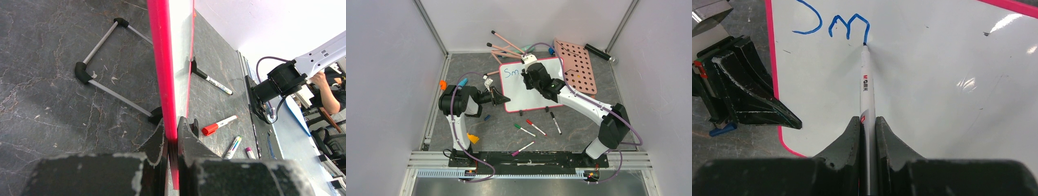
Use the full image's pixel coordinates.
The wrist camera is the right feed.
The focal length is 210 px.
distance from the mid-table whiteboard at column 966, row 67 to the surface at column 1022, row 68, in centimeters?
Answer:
Approx. 4.0 cm.
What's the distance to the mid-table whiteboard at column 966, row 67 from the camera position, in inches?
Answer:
Approx. 6.4 in.
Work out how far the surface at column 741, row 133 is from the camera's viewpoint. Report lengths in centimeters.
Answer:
Approx. 35.5 cm.
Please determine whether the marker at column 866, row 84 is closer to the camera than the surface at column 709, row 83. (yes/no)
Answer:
Yes.
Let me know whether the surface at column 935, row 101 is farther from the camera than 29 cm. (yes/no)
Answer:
No.
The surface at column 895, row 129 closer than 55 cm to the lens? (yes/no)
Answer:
Yes.
